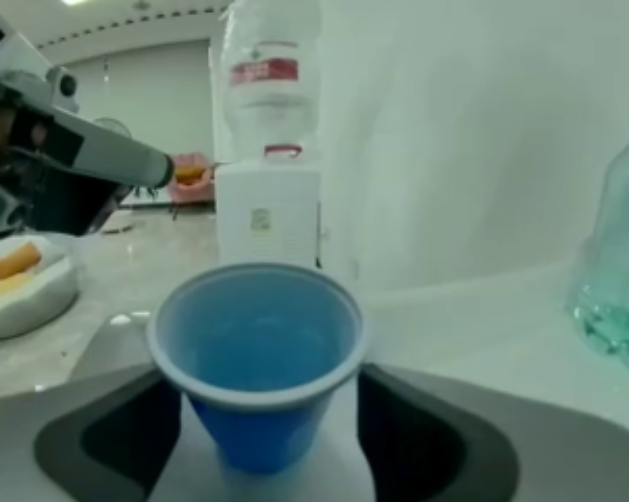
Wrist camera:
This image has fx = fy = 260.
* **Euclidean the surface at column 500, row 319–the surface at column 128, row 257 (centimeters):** 250.9
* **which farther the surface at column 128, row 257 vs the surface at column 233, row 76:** surface at column 128, row 257
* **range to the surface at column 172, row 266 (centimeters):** 191.4
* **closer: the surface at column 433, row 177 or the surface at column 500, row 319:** surface at column 500, row 319
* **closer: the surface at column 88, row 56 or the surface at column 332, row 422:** surface at column 332, row 422
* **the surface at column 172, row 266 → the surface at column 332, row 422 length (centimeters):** 211.2
